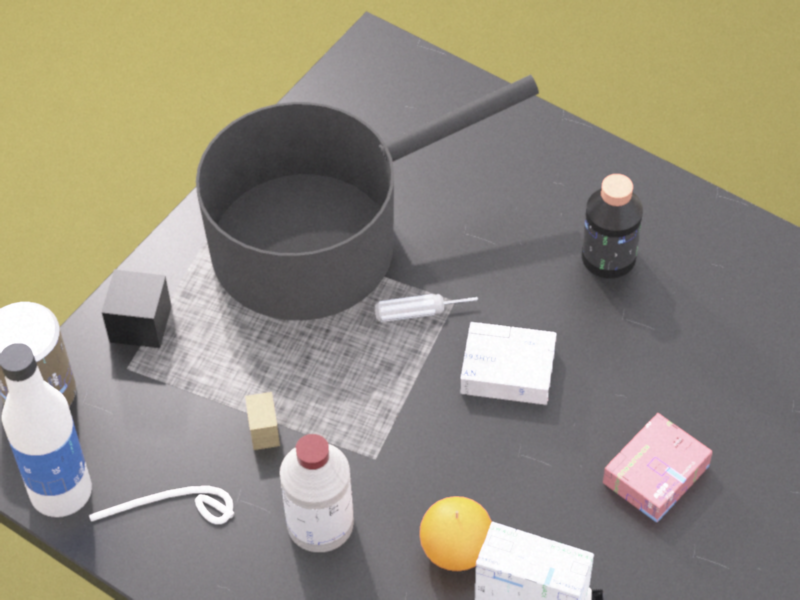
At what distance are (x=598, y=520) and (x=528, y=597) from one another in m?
0.224

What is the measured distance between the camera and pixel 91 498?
179.3cm

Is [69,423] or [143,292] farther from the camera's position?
[143,292]

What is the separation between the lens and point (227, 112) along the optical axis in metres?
3.103

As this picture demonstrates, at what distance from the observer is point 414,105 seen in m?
2.078

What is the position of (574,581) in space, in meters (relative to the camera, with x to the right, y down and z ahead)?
(0.144, 0.233, 1.537)

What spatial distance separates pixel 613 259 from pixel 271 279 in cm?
35.2

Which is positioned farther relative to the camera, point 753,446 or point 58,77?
point 58,77

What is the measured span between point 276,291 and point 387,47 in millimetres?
398

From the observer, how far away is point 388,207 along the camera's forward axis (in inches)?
73.28

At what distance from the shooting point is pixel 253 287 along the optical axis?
1.878 m

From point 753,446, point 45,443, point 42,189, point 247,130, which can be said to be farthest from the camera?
point 42,189

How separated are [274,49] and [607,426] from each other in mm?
1522

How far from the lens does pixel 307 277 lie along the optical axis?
1.847 metres

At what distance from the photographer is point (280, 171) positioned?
2.008m

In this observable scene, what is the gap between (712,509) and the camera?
177.4 cm

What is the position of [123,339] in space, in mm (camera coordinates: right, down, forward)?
(-281, 40, 1890)

